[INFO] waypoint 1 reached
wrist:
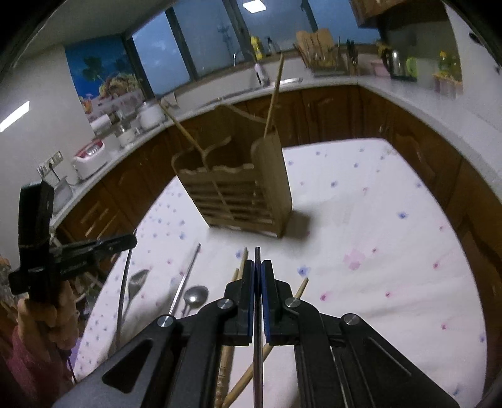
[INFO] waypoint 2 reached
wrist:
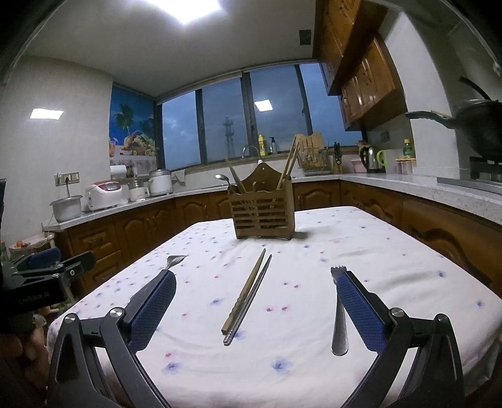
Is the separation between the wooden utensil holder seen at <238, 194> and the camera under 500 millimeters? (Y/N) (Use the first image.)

Y

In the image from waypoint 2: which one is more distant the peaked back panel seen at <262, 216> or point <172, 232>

Point <172, 232>

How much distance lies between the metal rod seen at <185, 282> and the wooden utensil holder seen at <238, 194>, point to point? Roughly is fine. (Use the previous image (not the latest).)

146 millimeters

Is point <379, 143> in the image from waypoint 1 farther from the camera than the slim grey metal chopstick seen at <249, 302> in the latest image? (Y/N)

Y

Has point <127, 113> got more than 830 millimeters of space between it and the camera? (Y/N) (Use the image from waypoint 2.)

Y

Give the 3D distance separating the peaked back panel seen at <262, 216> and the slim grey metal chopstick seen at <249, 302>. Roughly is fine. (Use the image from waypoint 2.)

244 millimeters

